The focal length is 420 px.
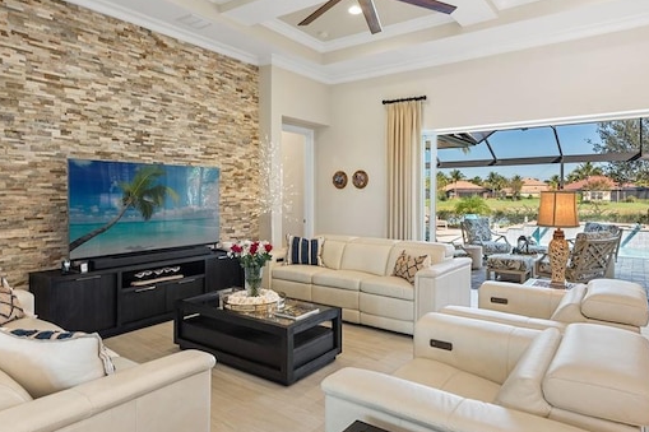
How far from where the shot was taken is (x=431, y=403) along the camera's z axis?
146cm

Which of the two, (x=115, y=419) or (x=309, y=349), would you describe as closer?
(x=115, y=419)

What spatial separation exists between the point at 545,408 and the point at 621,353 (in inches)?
15.1

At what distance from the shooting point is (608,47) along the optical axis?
4.41 meters

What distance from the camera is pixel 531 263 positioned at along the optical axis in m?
5.81

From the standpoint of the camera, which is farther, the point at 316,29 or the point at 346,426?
the point at 316,29

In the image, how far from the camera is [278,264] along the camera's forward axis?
5.28 metres

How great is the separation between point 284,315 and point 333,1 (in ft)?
8.30

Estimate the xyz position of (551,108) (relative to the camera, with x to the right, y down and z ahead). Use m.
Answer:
(2.77, -1.30, 4.84)

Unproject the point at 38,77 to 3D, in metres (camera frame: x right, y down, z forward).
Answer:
(-2.64, -1.30, 4.07)

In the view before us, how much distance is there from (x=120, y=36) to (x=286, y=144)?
3.91 meters

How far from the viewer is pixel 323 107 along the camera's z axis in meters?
6.84

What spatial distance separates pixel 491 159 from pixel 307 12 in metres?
4.65

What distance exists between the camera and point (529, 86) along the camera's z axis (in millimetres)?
4967

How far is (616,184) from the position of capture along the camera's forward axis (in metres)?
6.82

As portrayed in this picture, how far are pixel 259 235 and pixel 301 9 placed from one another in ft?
10.2

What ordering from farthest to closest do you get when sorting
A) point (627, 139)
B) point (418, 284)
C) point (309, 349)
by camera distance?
point (627, 139) → point (418, 284) → point (309, 349)

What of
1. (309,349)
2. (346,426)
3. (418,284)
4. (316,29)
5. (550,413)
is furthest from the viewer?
(316,29)

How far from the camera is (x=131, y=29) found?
4717 mm

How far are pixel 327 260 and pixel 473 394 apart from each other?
3.32 meters

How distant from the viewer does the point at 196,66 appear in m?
5.39

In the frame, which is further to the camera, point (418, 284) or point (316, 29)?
point (316, 29)

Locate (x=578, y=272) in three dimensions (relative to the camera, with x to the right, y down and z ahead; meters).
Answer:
(3.31, 0.73, 5.22)
